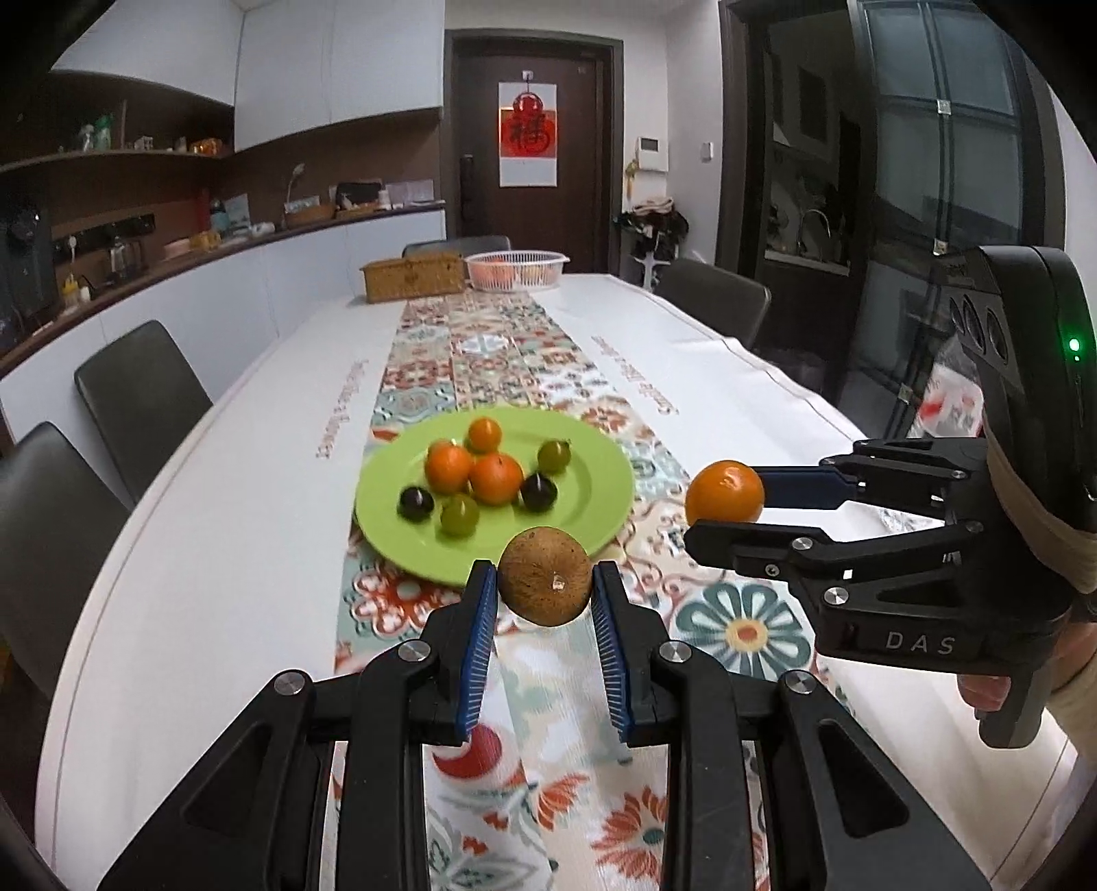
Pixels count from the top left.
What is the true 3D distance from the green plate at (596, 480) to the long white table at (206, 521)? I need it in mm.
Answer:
364 millimetres
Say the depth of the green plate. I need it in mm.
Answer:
334 millimetres
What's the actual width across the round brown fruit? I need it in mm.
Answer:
26 millimetres
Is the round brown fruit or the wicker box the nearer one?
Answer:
the round brown fruit
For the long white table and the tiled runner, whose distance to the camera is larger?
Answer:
the tiled runner
